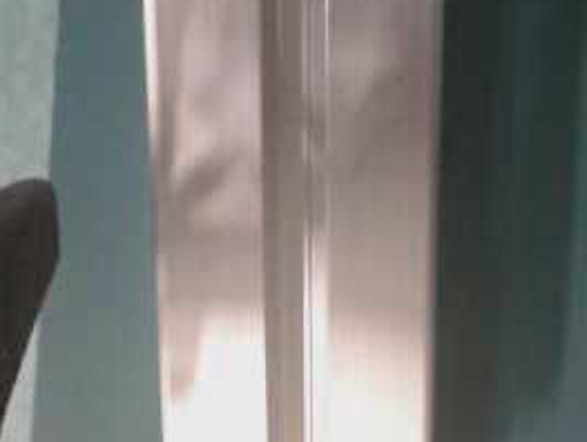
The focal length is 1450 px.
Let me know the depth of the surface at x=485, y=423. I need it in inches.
Its depth is about 8.8 in.
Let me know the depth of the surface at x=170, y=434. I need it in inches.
Its depth is about 6.0 in.
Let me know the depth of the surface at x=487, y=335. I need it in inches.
Its depth is about 8.6 in.
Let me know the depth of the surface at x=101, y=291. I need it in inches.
Its depth is about 8.4 in.
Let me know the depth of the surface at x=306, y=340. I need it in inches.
Its depth is about 6.1 in.
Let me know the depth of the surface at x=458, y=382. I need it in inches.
Its depth is about 8.7 in.
